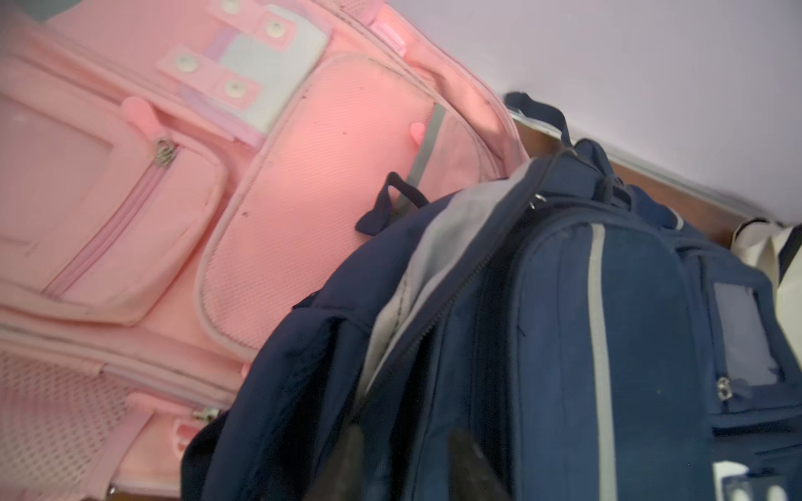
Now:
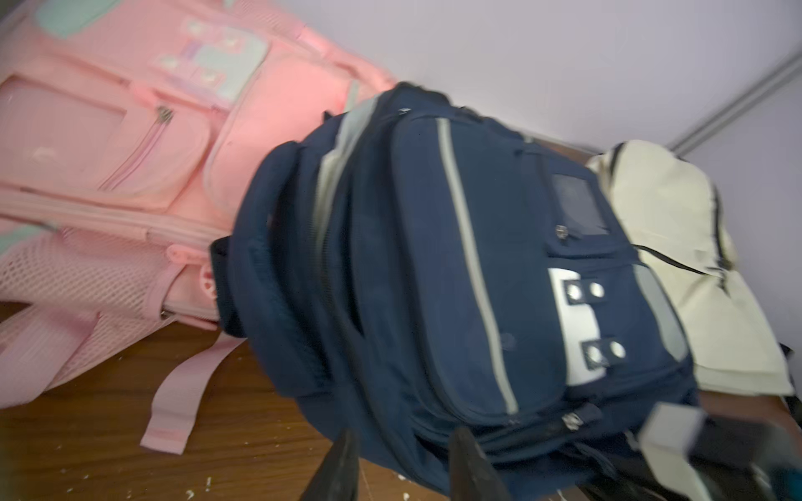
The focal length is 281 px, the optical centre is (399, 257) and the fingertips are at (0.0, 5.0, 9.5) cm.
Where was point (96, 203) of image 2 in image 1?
[37, 315]
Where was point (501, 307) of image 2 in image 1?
out of view
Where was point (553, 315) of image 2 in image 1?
out of view
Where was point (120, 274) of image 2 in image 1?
[59, 433]
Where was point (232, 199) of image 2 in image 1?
[230, 321]
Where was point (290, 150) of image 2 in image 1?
[318, 318]
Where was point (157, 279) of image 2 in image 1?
[109, 441]
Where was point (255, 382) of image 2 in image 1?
out of view
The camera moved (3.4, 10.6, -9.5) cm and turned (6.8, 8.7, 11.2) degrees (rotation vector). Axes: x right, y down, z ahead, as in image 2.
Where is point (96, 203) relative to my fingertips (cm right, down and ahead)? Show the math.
In image 1: (37, 315)
Lens distortion: small
Corrected for the turn = (37, 315) rotated by (-6.8, -8.7, -11.2) degrees = (-104, 470)
Shift in y = 470 - 203 = 267 px
Pixels from centre = 470 - 257 = 213 px
Depth = (focal length · move down - pixels from centre · move ahead) / shift = (281 · 10.6 - 213 · (-9.5)) / 267 = (2978.6 - (-2023.5)) / 267 = 5002.1 / 267 = 18.7 cm
Right of the camera ≈ -20.2 cm
Down from the camera ≈ -3.4 cm
From the fingertips = (right, down, depth) - fingertips = (-20.2, -3.4, 18.7) - (0.0, 5.0, 9.5) = (-20.2, -8.4, 9.2) cm
Would the fingertips close on that exact spot? no
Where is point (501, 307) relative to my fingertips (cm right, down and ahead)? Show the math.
In image 1: out of view, so can't triangulate
Depth by eye ≈ 18.3 cm
Right of the camera ≈ 6.7 cm
Down from the camera ≈ 3.0 cm
From the fingertips = (right, down, depth) - fingertips = (6.7, 3.0, 18.3) - (0.0, 5.0, 9.5) = (6.7, -2.0, 8.8) cm
Would the fingertips close on that exact spot? no
